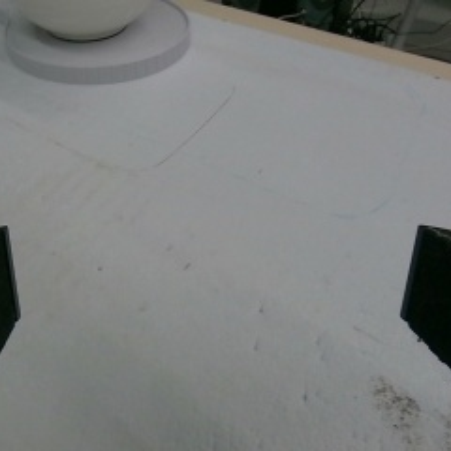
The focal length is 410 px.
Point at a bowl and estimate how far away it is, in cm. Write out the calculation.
Location: (77, 19)
Edge pixels: (29, 20), (134, 20)
Span in pixels = 134 - 29 = 105 px
Actual span ~ 8.6 cm
Distance = focal length * actual span / span in pixels = 410 * 8.6 / 105 = 33.6 cm
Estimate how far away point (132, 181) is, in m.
0.25
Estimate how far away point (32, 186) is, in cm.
24.9
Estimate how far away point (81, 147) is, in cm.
27.4
